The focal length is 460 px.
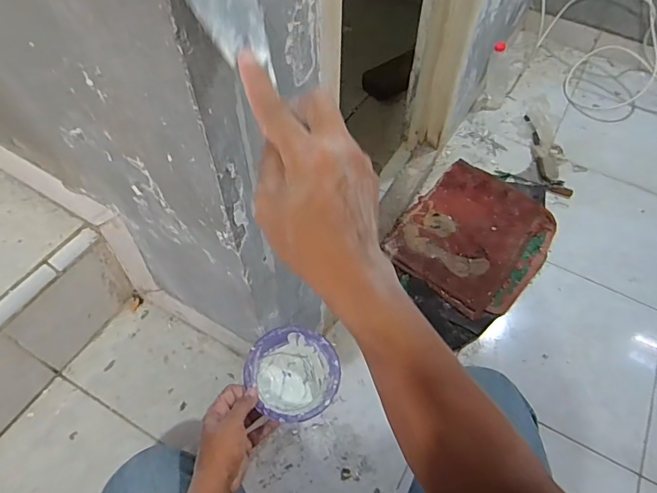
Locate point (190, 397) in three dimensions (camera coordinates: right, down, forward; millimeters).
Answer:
(-222, 245, 760)

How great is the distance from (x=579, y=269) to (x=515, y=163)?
0.37 meters

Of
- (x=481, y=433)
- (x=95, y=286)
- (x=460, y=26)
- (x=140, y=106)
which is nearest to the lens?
(x=481, y=433)

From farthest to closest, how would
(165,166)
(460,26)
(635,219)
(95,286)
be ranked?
1. (635,219)
2. (460,26)
3. (95,286)
4. (165,166)

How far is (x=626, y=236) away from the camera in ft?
3.83

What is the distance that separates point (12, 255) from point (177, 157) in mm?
424

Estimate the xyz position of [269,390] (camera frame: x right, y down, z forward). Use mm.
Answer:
(-83, 207, 664)

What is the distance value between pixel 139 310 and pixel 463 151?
3.328 feet

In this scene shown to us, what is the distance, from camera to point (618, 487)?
0.84 meters

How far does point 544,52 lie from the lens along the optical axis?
5.405ft

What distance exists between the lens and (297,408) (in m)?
0.66

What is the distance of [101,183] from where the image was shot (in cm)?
56.3

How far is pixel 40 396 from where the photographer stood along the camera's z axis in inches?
29.90

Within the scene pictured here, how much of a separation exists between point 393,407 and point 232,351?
0.52 m

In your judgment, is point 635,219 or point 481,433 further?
point 635,219

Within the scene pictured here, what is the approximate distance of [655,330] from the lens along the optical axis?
1.01 meters

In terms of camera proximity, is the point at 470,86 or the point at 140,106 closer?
the point at 140,106

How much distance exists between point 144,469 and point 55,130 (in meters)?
0.41

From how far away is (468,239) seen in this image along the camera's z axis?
1.15 metres

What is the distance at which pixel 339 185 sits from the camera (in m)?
0.28

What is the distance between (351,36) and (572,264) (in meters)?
1.39

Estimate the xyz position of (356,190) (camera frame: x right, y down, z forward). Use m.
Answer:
(0.018, -0.036, 0.289)

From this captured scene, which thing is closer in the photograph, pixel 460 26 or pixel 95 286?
pixel 95 286
